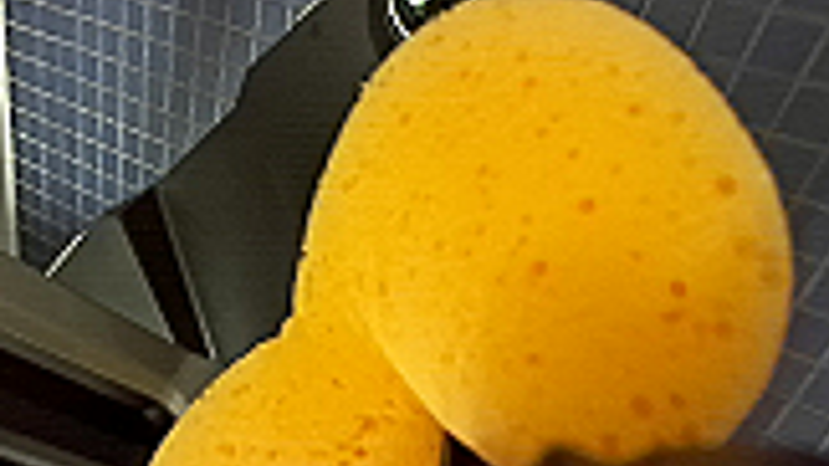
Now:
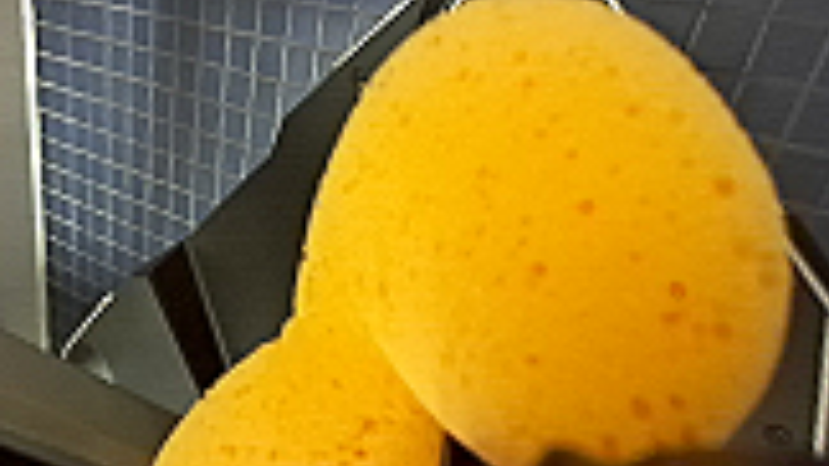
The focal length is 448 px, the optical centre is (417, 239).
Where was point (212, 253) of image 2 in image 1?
[181, 197]
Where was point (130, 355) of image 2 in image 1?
[101, 290]
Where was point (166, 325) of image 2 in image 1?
[136, 261]
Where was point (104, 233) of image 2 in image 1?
[73, 179]
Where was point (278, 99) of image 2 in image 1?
[251, 53]
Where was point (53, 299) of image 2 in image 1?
[23, 243]
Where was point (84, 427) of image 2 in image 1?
[62, 332]
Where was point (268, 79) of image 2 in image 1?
[241, 32]
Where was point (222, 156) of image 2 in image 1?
[194, 106]
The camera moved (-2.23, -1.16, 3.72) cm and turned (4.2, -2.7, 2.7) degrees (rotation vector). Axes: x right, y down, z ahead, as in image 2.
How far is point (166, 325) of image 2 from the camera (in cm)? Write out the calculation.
Match in image 1: (136, 261)
Lens distortion: small
Corrected for the turn = (136, 261) rotated by (-4.2, 2.7, -2.7) degrees = (165, 306)
Disparity in y = 306 - 325 = -19 px
Pixels from centre = 306 - 239 = 67 px
Depth = (focal length * move down - pixels from centre * move ahead) / disparity = (448 * (-1.16) - 67 * 3.72) / (-19) = (-519.68 - 249.24) / (-19) = -768.92 / (-19) = 40.5 cm
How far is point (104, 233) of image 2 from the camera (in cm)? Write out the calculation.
Match in image 1: (73, 179)
Lens distortion: small
Corrected for the turn = (73, 179) rotated by (-4.2, 2.7, -2.7) degrees = (106, 229)
Disparity in y = 229 - 233 = -4 px, too small to triangulate
Depth by eye ≈ 86.3 cm
